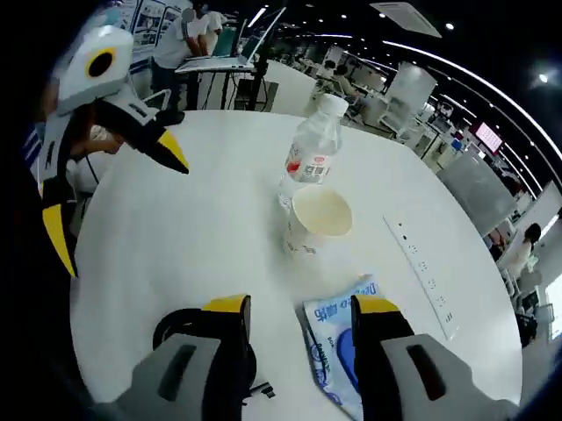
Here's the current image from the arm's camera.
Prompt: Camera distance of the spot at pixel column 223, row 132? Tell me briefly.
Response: 0.412 metres.

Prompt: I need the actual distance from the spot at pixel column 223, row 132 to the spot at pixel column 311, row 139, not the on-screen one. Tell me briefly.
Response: Best guess: 0.305 metres.

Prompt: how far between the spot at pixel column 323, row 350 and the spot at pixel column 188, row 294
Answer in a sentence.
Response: It comes to 0.169 metres.

